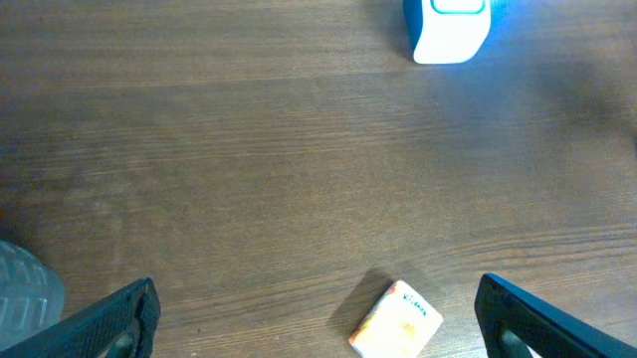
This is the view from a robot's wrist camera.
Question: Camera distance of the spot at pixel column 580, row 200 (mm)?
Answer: I'd estimate 401 mm.

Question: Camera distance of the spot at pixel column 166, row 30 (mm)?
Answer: I'd estimate 416 mm.

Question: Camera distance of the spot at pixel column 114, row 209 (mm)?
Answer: I'd estimate 333 mm.

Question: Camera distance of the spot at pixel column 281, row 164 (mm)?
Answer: I'd estimate 371 mm.

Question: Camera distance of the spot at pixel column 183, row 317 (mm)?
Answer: I'd estimate 305 mm.

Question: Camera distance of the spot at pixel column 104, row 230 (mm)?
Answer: I'd estimate 324 mm.

